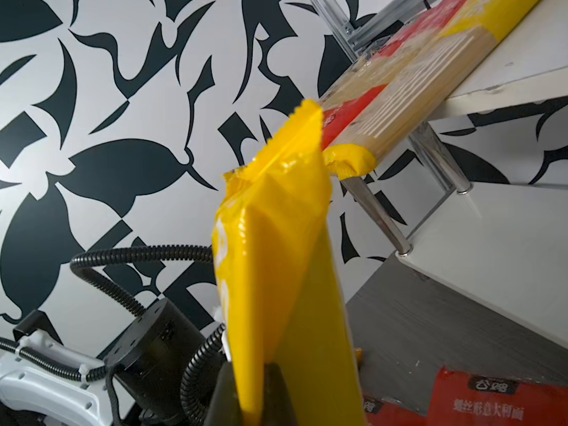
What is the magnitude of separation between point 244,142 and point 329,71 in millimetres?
262

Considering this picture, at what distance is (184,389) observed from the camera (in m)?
0.230

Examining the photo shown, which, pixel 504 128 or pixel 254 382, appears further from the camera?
pixel 504 128

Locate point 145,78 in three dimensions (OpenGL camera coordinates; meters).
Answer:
(-0.295, 0.268, -0.688)

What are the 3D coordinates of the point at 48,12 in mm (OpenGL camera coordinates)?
(-471, 376, -622)

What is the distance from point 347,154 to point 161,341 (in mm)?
181

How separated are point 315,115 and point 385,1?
0.689 meters

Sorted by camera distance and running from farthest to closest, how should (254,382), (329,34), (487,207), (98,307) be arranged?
(329,34) → (98,307) → (487,207) → (254,382)

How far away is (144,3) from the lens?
0.670 metres

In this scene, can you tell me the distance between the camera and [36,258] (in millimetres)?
670

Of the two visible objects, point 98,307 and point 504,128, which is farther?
point 98,307

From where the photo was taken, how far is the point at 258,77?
75.7 centimetres

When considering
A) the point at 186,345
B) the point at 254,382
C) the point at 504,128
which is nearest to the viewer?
the point at 254,382

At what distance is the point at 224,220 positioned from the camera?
0.088 metres

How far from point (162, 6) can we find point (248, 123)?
0.966 ft

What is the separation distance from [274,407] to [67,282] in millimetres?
767

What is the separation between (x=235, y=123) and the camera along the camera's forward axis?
2.470 feet

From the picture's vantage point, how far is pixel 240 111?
75.4 cm

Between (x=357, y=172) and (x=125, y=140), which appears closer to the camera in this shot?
(x=357, y=172)

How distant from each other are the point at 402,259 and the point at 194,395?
1.681 feet

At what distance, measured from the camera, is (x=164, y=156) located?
0.717 metres

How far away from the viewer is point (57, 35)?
63.2 centimetres

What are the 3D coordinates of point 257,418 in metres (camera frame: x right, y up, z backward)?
(-0.006, -0.041, -0.076)
